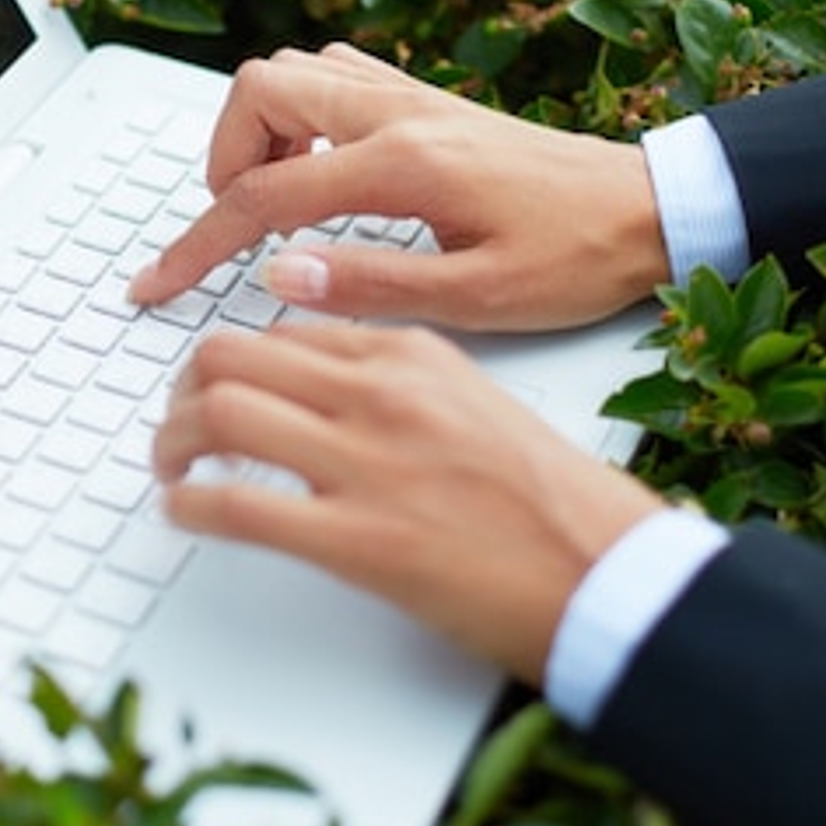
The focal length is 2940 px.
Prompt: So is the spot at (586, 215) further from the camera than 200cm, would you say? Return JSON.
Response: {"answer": false}

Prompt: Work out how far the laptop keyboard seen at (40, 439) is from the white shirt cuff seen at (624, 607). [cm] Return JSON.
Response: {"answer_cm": 23.7}

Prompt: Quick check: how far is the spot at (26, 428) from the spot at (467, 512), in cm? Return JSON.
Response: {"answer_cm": 18.9}

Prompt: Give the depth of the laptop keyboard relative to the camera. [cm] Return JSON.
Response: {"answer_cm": 107.1}

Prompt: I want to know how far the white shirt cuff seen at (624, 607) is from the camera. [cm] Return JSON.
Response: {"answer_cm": 93.6}

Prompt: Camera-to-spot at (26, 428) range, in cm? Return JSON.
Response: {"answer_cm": 107.5}

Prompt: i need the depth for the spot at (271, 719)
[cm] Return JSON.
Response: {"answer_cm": 96.1}

